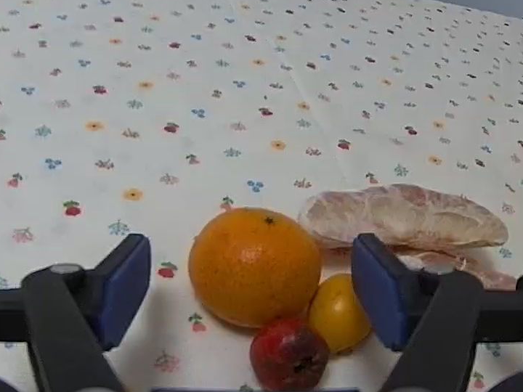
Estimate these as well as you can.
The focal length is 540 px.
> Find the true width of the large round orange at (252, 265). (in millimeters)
Approx. 44 mm.
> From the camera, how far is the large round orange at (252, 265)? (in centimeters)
Approx. 16.6 cm.
